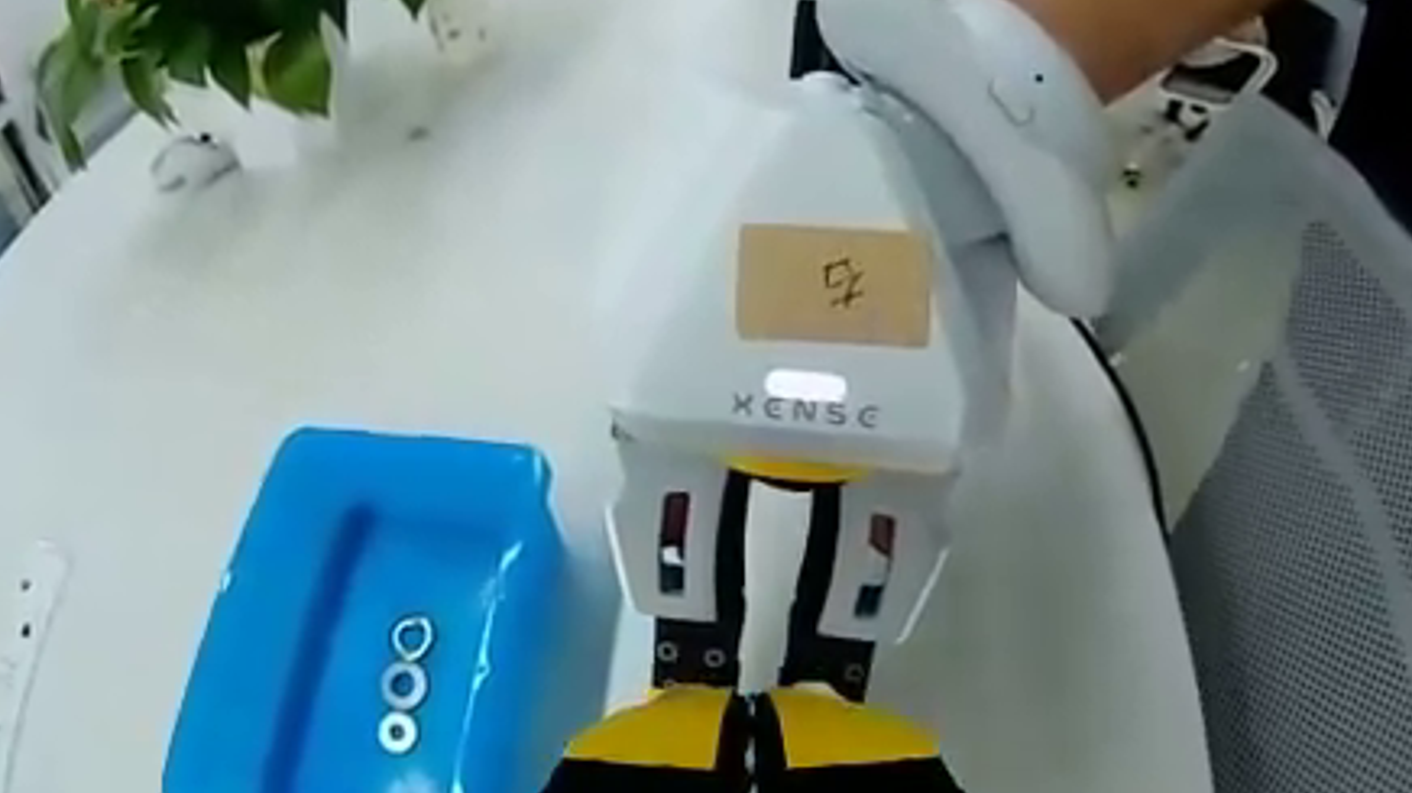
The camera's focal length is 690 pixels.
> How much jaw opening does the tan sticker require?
1.5 cm
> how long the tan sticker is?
2.5 cm
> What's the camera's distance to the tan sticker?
8.9 cm
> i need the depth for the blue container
26.2 cm
